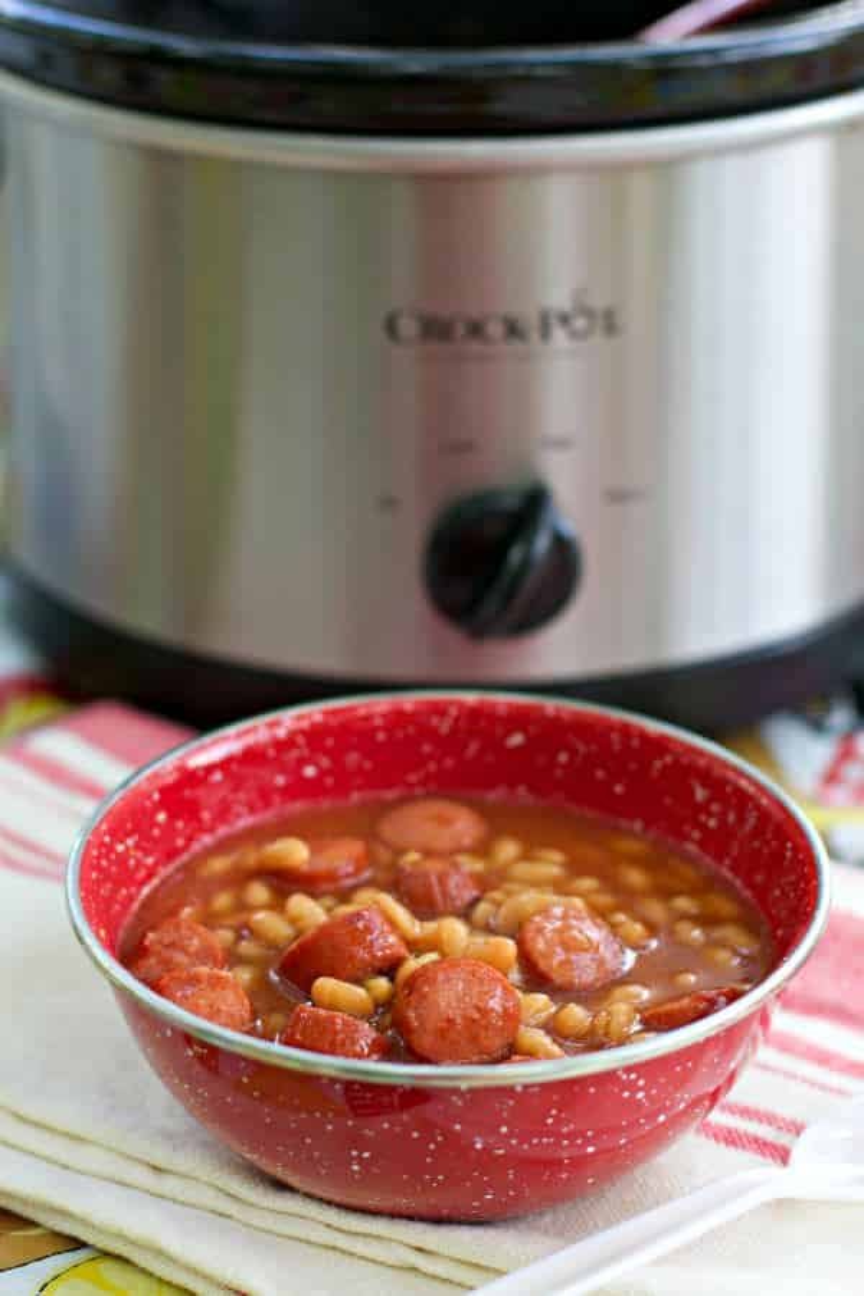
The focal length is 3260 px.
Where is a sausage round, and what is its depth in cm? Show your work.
Pixel: (344, 949)
Endpoints: (280, 966), (398, 935)
Apparent span = √((398 - 280)² + (966 - 935)²) = 122 px
Real span ≈ 2.6 cm
Depth = focal length × real span / apparent span = 3260 × 2.6 / 122 = 69.5 cm
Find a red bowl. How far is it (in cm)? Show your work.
Pixel: (448, 1108)
Endpoints: (91, 952), (817, 935)
Apparent span = √((817 - 91)² + (952 - 935)²) = 726 px
Real span ≈ 15.4 cm
Depth = focal length × real span / apparent span = 3260 × 15.4 / 726 = 69.2 cm
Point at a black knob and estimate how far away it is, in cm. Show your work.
Pixel: (501, 562)
Endpoints: (439, 611), (560, 514)
Apparent span = √((560 - 439)² + (611 - 514)²) = 155 px
Real span ≈ 4.3 cm
Depth = focal length × real span / apparent span = 3260 × 4.3 / 155 = 90.4 cm
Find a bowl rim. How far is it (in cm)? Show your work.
Pixel: (428, 1069)
Endpoints: (77, 925), (825, 919)
Apparent span = √((825 - 77)² + (925 - 919)²) = 748 px
Real span ≈ 15.0 cm
Depth = focal length × real span / apparent span = 3260 × 15.0 / 748 = 65.4 cm
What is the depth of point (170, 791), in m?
0.760
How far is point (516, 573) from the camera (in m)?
0.893
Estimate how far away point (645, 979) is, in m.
0.714
